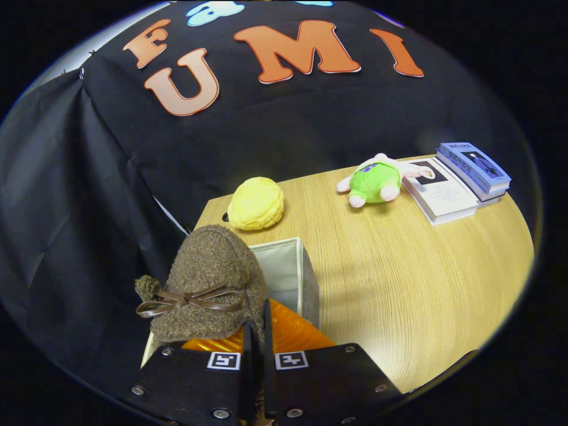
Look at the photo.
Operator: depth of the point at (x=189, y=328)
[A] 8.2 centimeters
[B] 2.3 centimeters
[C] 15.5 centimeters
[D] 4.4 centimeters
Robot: A
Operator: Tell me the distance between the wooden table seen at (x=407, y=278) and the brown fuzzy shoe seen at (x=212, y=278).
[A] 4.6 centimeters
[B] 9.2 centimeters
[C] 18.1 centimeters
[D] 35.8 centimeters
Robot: D
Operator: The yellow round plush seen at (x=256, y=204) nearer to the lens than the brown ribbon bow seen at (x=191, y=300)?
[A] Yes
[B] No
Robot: B
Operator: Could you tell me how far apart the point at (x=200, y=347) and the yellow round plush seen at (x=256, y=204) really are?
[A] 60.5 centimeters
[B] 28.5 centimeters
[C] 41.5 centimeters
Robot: C
